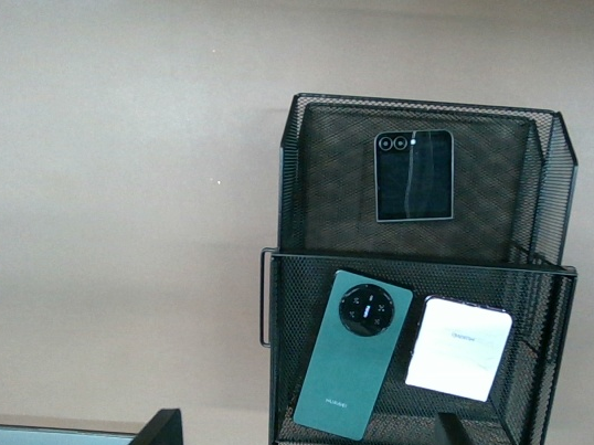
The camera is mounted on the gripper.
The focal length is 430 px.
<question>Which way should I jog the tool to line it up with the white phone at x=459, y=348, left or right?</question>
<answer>Right</answer>
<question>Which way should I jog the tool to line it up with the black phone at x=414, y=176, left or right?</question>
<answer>Right</answer>
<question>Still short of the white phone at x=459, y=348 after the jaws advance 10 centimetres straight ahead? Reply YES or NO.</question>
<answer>YES</answer>
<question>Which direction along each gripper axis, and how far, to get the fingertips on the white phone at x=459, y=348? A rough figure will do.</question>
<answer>Right: 0.12 metres, down: 0.03 metres, forward: 0.20 metres</answer>
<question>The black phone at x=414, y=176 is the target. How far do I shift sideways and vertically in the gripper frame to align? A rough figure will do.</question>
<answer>Right: 0.10 metres, up: 0.12 metres</answer>
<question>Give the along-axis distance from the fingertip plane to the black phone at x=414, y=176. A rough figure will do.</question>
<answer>0.32 metres</answer>
